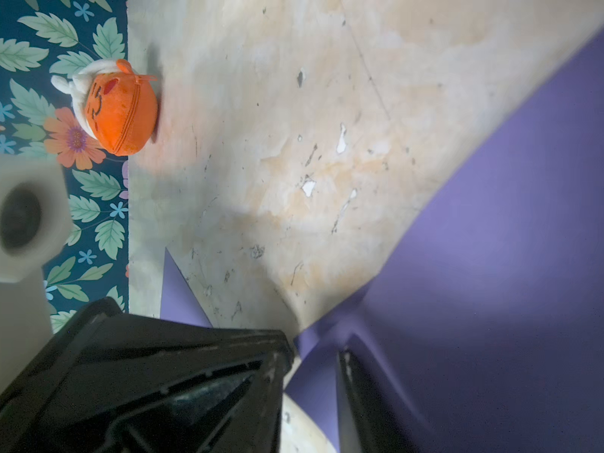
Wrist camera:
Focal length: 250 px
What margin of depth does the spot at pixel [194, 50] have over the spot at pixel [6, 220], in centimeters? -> 10.7 centimeters
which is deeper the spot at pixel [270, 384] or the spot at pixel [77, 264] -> The spot at pixel [77, 264]
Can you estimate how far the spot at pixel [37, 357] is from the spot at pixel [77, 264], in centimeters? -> 55.1 centimeters
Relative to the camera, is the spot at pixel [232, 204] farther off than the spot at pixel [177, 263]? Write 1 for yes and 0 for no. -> 0
